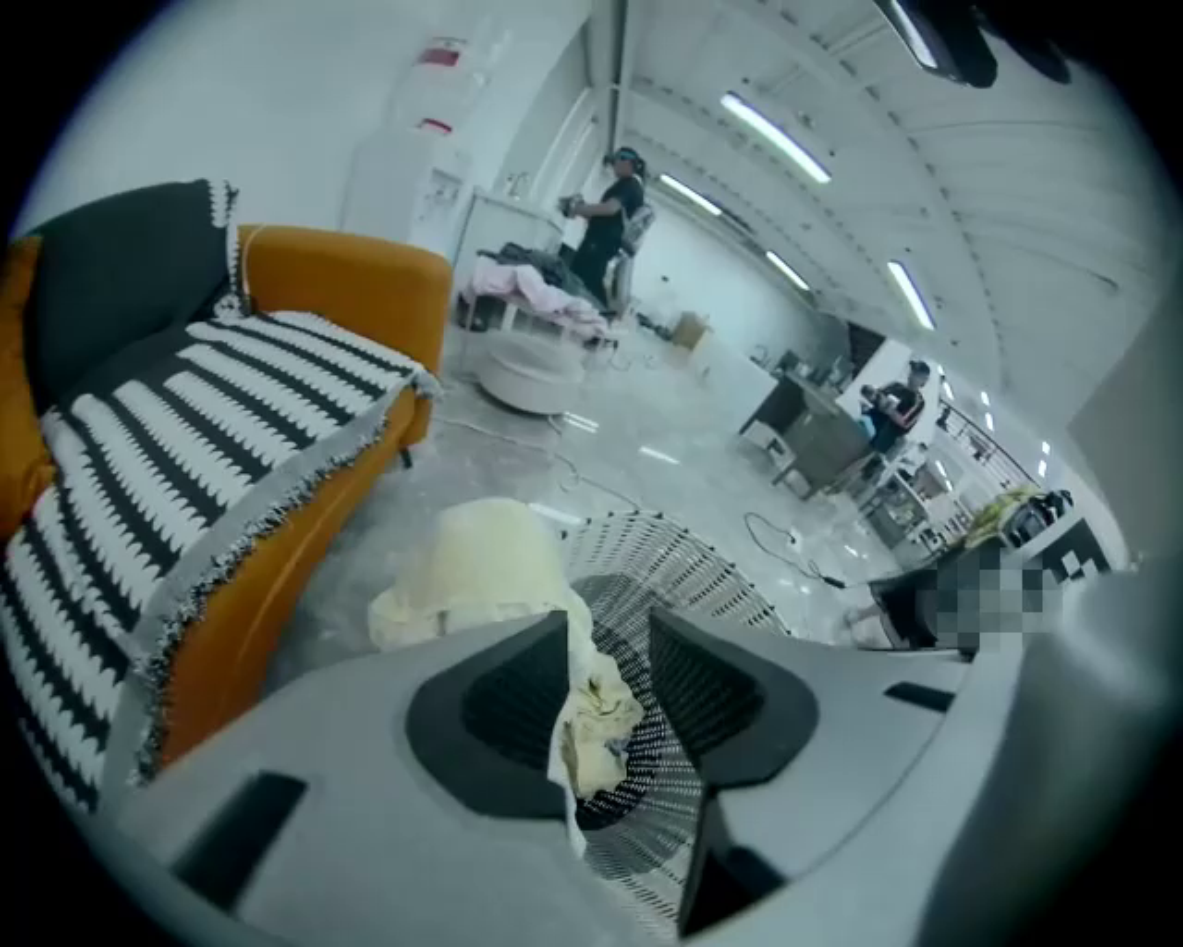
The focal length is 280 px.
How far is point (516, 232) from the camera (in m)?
1.242
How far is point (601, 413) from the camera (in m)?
1.377
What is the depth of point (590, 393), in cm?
150.2
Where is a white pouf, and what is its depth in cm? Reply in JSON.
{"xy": [531, 372], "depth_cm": 92.2}
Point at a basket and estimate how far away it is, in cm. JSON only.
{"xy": [631, 563], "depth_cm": 40.0}
